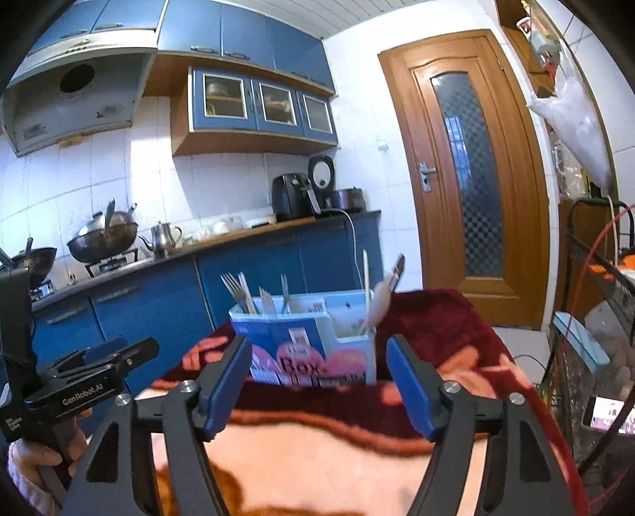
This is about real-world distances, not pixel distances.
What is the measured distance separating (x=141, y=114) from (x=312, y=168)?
1167 mm

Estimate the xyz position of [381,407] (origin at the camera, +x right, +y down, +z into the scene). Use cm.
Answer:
(7.3, 15.1, 24.3)

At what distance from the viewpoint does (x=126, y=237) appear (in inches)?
26.01

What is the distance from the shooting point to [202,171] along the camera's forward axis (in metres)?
1.179

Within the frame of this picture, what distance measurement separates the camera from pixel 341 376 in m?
0.293

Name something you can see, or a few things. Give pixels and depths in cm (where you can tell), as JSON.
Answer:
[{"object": "wire rack", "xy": [595, 318]}, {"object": "light blue utensil box", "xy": [306, 341], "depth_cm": 27.8}, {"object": "spoon", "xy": [383, 296], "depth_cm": 24.9}]

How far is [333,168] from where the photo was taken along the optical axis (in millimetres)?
1665

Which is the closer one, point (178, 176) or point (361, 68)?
point (178, 176)

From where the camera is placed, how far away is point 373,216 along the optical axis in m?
1.571

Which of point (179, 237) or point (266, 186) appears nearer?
point (179, 237)

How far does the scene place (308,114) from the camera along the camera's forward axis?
1357 mm

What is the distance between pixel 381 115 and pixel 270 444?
5.722ft

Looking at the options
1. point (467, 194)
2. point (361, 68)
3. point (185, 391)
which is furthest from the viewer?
point (361, 68)

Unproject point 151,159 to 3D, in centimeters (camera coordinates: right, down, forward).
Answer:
(-87.4, -60.6, 94.4)

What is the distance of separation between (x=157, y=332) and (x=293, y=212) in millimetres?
926

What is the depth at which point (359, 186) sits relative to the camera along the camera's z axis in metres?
1.623

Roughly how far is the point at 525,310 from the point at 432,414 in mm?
1589

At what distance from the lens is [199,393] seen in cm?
7.0
